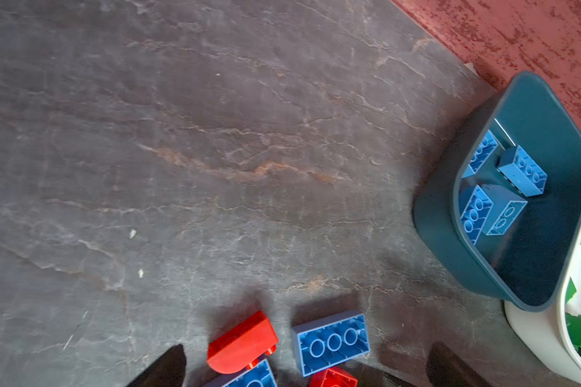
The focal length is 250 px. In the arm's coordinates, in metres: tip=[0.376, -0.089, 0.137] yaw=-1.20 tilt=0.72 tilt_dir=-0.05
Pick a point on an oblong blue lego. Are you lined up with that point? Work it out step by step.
Oblong blue lego: pixel (517, 165)
Where the gripper would land if it went straight down: (253, 307)
Error right in the picture: about 0.332 m
Error up in the picture: about 0.153 m
Picture right, in the arm's axes = (cos(yaw), sin(yaw)) = (cos(-1.20), sin(-1.20)) = (0.362, -0.932)
Picture up, in the arm's axes = (-sin(yaw), cos(yaw)) = (0.932, 0.362)
Move = error right * picture right + error up * picture up = 0.332 * (0.362, -0.932) + 0.153 * (0.932, 0.362) = (0.263, -0.254) m
New position = tip + move = (0.376, -0.089) + (0.263, -0.254) = (0.639, -0.343) m
Length of the move = sqrt(0.263^2 + (-0.254)^2) = 0.366 m
Lined up (within 0.02 m)? 0.366 >= 0.02, so no
